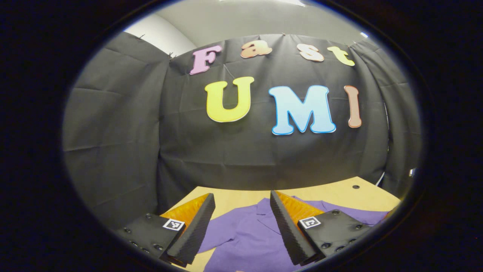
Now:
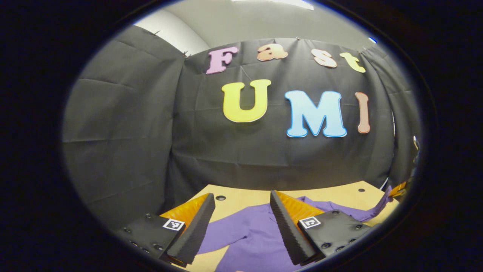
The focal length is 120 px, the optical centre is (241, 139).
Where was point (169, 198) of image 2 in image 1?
[161, 201]
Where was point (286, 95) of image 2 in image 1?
[270, 91]
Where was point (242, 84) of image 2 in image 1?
[225, 83]
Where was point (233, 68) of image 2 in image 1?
[216, 67]
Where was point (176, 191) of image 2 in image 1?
[167, 194]
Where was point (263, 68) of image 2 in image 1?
[247, 66]
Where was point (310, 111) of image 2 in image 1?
[296, 107]
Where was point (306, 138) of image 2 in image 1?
[292, 136]
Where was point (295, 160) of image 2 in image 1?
[282, 159]
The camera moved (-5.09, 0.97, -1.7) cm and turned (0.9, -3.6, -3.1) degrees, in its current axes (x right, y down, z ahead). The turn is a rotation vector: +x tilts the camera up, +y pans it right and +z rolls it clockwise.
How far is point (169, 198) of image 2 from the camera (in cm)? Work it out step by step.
In image 1: (161, 201)
Lens distortion: too large to triangulate
Depth ≈ 88.1 cm
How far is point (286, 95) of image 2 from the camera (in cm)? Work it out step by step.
In image 1: (270, 91)
Lens distortion: too large to triangulate
Depth ≈ 70.4 cm
